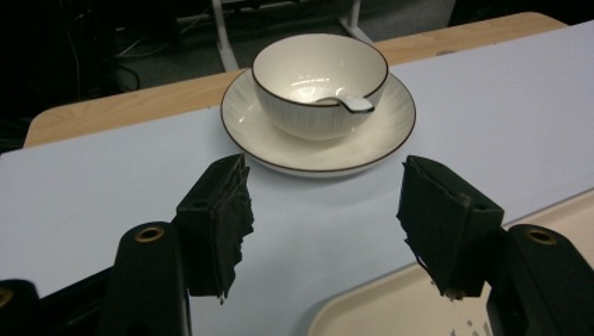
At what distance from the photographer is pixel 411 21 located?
184.8 cm

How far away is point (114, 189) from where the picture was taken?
0.264 metres

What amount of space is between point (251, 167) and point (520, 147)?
257mm

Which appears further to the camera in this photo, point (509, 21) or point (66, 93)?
point (66, 93)

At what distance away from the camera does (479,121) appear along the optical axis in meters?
0.316

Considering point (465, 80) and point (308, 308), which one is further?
point (465, 80)

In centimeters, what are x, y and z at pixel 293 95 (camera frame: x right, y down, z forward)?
(-0.4, -7.1, 30.0)

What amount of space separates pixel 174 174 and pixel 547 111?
390 mm

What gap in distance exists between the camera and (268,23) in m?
1.866

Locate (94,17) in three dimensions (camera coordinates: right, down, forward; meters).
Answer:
(-0.988, -0.736, 1.470)

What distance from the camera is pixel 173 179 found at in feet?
0.888

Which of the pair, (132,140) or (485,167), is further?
(132,140)

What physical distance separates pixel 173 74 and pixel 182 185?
1.442 metres

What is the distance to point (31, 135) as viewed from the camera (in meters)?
0.339

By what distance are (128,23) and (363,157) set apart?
194.6cm

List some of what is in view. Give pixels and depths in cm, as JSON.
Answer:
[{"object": "white spoon", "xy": [348, 102], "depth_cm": 19.8}, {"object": "bowl", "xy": [320, 84], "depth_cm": 30.5}]

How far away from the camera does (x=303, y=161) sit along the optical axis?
27.1cm

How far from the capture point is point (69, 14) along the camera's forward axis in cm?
106.2
